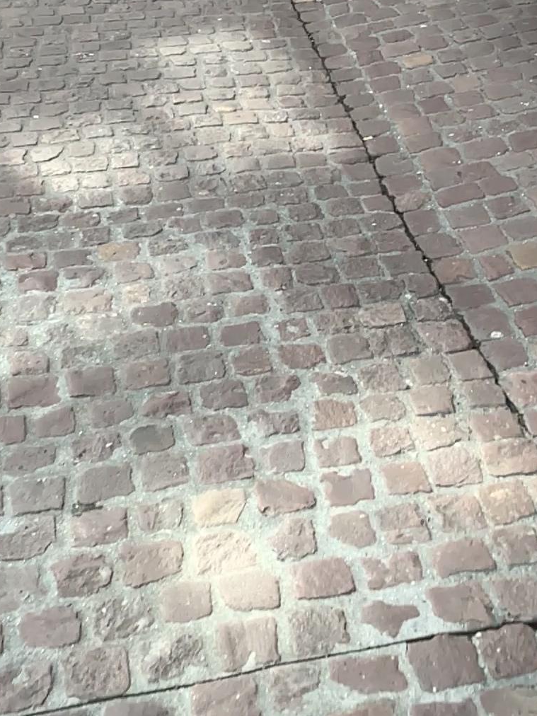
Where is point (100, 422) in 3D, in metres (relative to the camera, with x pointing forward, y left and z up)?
(2.21, 0.33, -0.13)

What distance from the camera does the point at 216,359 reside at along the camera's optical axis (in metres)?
2.37

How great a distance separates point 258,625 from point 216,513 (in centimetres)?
26

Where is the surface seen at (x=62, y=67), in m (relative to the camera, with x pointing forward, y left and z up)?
(3.67, 0.67, 0.95)

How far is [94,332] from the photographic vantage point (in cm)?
246

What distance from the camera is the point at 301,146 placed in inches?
124

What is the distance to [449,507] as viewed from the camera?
6.56 ft

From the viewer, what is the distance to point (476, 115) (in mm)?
3218

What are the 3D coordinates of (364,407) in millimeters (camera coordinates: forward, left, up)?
(2229, -191, -96)

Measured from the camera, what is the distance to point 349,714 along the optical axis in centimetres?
166

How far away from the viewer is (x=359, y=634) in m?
1.78

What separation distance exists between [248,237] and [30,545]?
1.08 meters

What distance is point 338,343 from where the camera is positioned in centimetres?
240

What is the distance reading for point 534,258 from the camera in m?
2.61
